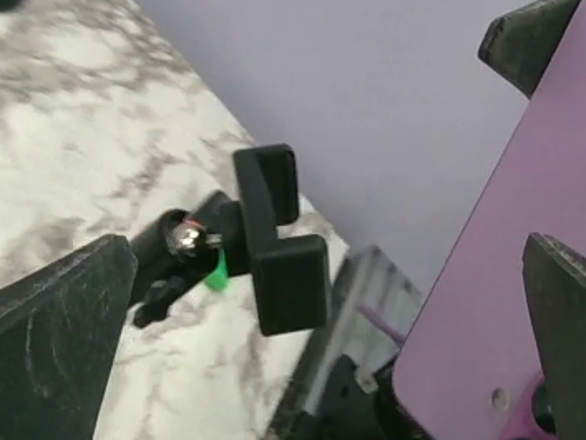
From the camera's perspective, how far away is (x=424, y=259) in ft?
2.595

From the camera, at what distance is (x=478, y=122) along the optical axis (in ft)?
2.294

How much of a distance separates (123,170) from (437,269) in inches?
16.13

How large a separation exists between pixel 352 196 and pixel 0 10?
415 millimetres

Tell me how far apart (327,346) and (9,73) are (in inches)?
14.16

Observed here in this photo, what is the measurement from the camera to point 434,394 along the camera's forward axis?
0.632ft

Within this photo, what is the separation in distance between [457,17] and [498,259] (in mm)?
535

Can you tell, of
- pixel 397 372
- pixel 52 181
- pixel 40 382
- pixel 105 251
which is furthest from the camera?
pixel 52 181

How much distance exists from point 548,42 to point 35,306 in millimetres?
158

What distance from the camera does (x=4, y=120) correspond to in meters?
0.484

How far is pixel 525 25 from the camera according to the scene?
0.182m

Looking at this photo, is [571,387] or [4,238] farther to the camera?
[4,238]

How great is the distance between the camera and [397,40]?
68.7 cm

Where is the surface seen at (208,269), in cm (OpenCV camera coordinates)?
(-2.9, 1.7, 23.1)

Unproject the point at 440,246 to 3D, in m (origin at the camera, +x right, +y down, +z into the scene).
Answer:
(0.179, 0.032, 0.777)

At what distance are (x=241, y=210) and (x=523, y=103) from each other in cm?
53.5

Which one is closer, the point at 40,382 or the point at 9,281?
the point at 40,382

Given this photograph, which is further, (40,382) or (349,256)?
(349,256)

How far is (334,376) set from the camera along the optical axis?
1.973ft

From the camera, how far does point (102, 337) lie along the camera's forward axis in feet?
0.448

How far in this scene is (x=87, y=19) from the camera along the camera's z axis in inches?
24.88

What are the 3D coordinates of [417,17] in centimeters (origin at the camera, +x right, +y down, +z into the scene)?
(13.3, -21.6, 67.1)

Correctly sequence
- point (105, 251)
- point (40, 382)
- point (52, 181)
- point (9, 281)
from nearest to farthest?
1. point (40, 382)
2. point (105, 251)
3. point (9, 281)
4. point (52, 181)
